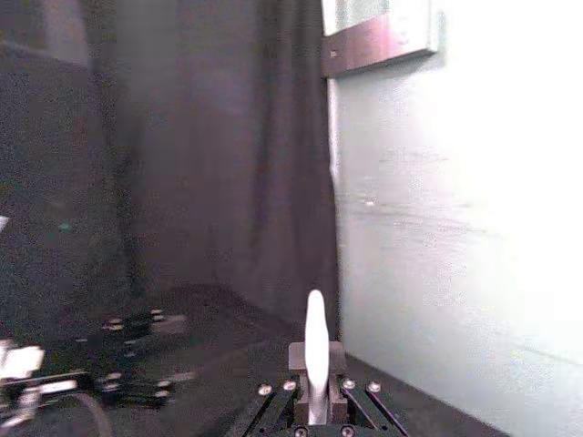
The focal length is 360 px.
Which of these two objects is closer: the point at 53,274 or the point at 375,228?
the point at 53,274

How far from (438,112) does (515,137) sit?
144mm

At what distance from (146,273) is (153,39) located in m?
0.49

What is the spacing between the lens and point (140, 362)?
53.4cm

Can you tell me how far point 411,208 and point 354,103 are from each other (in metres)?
0.27

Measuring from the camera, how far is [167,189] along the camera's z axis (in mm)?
778

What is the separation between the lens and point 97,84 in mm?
667

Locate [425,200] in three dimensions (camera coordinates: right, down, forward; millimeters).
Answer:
(273, -38, 725)

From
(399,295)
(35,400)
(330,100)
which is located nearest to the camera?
(35,400)

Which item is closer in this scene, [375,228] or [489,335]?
[489,335]

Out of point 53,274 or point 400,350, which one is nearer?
point 53,274

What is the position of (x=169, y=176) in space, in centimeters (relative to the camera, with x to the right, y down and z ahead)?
(-26.2, -9.3, 77.5)

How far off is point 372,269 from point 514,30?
0.54 m

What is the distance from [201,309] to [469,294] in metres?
0.52

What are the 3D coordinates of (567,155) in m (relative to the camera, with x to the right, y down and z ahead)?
(0.420, -0.098, 0.541)

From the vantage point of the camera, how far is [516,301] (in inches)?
24.56

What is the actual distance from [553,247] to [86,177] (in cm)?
83.4

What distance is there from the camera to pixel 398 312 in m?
0.81

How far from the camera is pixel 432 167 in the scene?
0.70 m

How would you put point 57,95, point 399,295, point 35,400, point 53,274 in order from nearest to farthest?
point 35,400 → point 57,95 → point 53,274 → point 399,295

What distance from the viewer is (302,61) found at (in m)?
0.82

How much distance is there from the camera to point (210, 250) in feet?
2.80

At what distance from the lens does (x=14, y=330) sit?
0.66m
